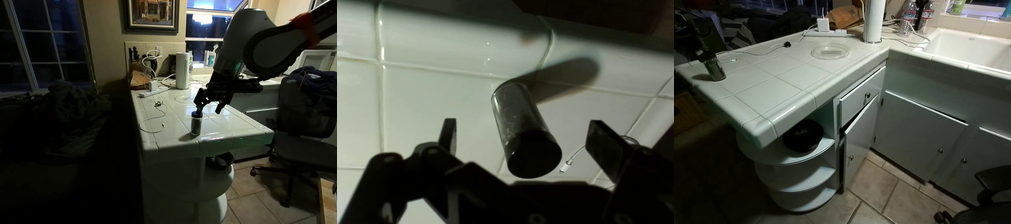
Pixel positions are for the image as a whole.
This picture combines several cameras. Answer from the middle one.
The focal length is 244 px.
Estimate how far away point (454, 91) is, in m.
0.257
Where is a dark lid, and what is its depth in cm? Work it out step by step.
Pixel: (535, 156)
Opposite edges: (506, 159), (560, 148)
Size in pixels = √((560 − 506)² + (159 − 148)²) = 55 px
Actual size ≈ 4.3 cm
Distance = focal length × actual size / size in pixels = 244 × 4.3 / 55 = 19.1 cm
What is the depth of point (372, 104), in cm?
25.5
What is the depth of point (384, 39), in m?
0.214
